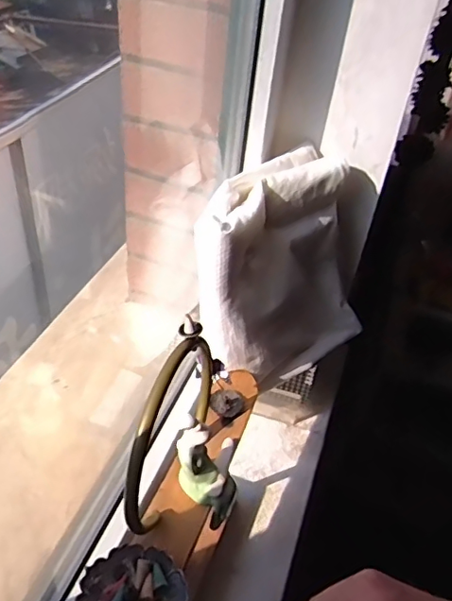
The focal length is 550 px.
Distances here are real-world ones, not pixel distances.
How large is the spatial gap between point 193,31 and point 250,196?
0.197 metres

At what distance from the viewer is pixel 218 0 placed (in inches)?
22.14

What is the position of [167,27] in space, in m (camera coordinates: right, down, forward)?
(-0.064, -0.301, 0.600)

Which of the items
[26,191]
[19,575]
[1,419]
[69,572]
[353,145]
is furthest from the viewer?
[26,191]

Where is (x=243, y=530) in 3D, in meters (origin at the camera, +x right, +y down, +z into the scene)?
(0.019, 0.242, 0.578)

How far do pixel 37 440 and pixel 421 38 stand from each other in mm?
614

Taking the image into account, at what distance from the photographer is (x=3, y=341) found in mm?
1643

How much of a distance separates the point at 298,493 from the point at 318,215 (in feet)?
1.031

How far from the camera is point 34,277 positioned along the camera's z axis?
169.2 centimetres

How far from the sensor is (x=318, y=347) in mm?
667

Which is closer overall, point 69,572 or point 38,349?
point 69,572

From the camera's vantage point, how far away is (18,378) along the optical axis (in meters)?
0.779

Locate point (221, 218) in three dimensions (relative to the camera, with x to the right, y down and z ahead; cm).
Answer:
(-0.4, -7.9, 52.2)

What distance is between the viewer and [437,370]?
1308 millimetres

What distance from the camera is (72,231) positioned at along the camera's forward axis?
1.742 meters

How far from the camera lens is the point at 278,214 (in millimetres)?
581

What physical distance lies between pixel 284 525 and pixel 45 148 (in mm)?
1345

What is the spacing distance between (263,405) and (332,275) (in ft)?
0.608

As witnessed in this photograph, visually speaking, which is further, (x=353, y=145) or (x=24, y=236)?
(x=24, y=236)

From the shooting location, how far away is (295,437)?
2.214ft

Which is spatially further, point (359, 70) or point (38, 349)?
point (38, 349)

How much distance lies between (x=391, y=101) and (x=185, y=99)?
0.233 m

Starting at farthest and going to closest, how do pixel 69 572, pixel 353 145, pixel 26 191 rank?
pixel 26 191 → pixel 353 145 → pixel 69 572
